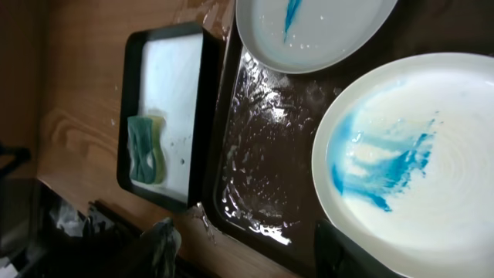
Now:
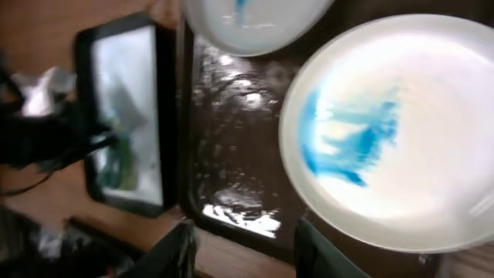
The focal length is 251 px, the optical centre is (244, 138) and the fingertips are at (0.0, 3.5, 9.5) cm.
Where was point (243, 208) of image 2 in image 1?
[264, 217]
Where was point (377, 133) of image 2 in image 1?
[408, 161]
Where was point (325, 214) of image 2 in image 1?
[346, 232]
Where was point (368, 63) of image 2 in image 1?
[408, 94]
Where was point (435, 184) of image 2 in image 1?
[464, 220]
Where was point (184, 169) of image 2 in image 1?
[214, 170]
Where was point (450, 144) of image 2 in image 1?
[484, 182]
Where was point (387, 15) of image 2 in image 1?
[433, 51]
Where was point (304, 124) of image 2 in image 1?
[337, 144]
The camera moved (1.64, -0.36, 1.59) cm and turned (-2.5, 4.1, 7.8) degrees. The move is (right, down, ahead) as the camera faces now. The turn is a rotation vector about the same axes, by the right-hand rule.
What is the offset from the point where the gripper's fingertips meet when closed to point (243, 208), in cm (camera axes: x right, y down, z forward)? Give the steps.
Same point in image 1: (264, 217)
Lens distortion: small
With the camera's turn undone = (264, 217) rotated by (2.5, -4.1, -7.8) degrees = (256, 203)
Shift in x = 256 - 243 = 13 px
Pixels from centre = 256 - 244 = 12 px
Depth = (focal length * move right - pixels from centre * move ahead) / shift = (251 * 1.64 - 12 * 1.59) / 13 = (411.64 - 19.08) / 13 = 392.56 / 13 = 30.2 cm
Right of the camera = (x - centre x) * depth / focal length = (243 - 244) * 30.2 / 251 = -0.1 cm
Down from the camera = (y - centre y) * depth / focal length = (208 - 138) * 30.2 / 251 = 8.4 cm
From the fingertips = (right, down, depth) - fingertips = (-0.1, 8.4, 30.2) - (0.0, 3.5, 9.5) = (-0.1, 4.9, 20.7) cm
Between the fingers? no
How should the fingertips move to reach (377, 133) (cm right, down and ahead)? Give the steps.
Same point in image 1: (408, 161)
Lens distortion: small
With the camera's turn undone = (408, 161) rotated by (2.5, -4.1, -7.8) degrees = (384, 129)
Shift in x = 384 - 377 = 7 px, too small to triangulate
Estimated depth ≈ 22.5 cm
Right of the camera = (x - centre x) * depth / focal length = (377 - 244) * 22.5 / 251 = 11.9 cm
Down from the camera = (y - centre y) * depth / focal length = (133 - 138) * 22.5 / 251 = -0.4 cm
From the fingertips = (right, down, depth) - fingertips = (11.9, -0.4, 22.5) - (0.0, 3.5, 9.5) = (11.9, -3.9, 13.0) cm
Between the fingers? no
